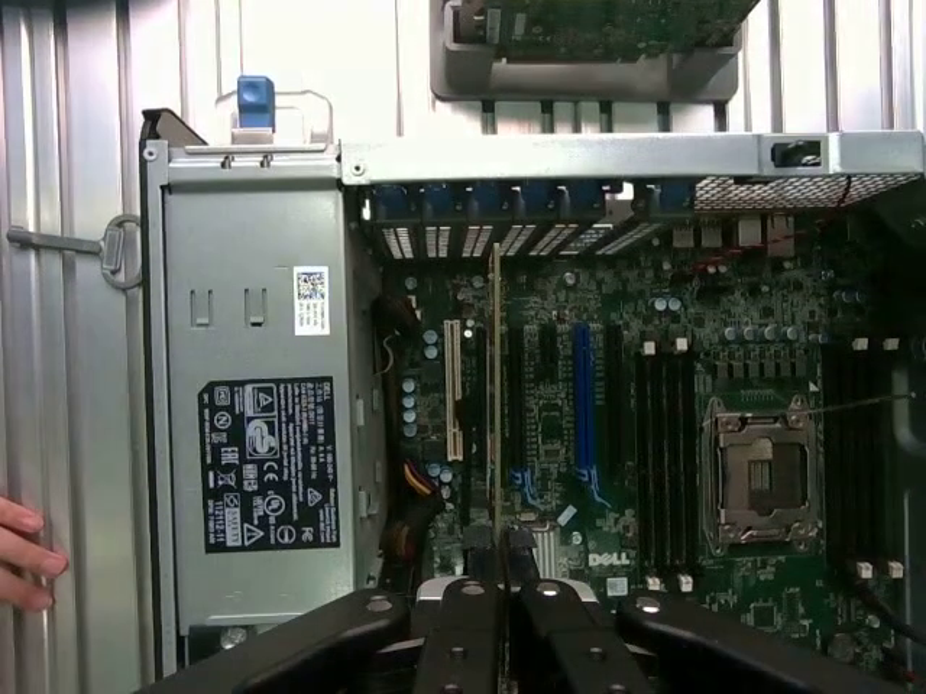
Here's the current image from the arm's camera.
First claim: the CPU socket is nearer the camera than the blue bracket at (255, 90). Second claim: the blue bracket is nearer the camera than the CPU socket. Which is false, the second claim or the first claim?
The first claim
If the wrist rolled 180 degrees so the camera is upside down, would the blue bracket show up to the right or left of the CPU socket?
Right
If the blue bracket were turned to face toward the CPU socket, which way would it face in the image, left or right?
Right
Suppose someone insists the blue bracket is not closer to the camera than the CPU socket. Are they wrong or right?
Wrong
